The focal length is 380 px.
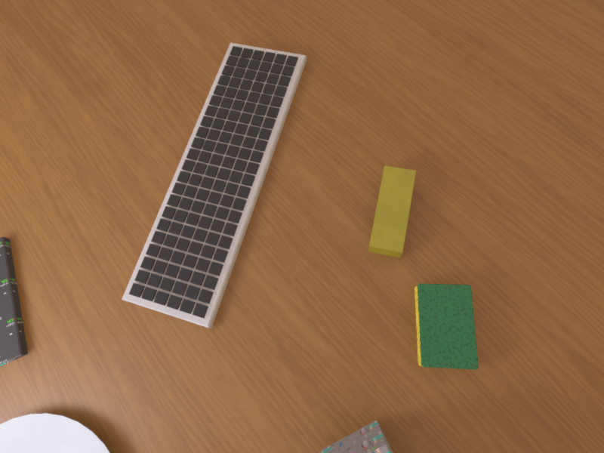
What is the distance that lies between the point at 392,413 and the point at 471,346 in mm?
121

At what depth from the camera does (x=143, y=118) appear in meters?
0.616

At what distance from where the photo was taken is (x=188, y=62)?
640 mm

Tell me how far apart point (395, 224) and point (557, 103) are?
30.3cm

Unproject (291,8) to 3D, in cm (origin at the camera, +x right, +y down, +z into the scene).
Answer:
(-1.7, -37.0, 64.9)

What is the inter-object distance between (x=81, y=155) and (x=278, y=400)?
1.572 ft

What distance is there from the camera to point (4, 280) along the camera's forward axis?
54.3cm

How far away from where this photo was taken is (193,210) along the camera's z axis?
0.538 meters

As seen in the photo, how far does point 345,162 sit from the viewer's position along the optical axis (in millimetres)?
552

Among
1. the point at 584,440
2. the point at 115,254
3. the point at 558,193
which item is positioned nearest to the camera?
the point at 584,440

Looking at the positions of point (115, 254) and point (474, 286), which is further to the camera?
point (115, 254)

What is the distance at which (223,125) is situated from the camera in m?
0.577

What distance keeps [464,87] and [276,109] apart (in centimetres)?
28.1

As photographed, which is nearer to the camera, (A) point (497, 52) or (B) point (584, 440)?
(B) point (584, 440)

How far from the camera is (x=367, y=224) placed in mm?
521

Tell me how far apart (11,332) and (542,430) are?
674 mm

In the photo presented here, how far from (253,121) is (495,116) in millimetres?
351

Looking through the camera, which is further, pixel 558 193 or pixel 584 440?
pixel 558 193

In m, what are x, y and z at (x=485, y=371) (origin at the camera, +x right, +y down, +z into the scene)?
(0.216, 0.171, 0.451)

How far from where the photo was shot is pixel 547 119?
21.14 inches

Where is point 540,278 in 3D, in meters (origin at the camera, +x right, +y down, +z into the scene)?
(0.296, 0.065, 0.475)

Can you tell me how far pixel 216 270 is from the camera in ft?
1.665

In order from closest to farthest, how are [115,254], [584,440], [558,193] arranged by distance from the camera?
[584,440] → [558,193] → [115,254]
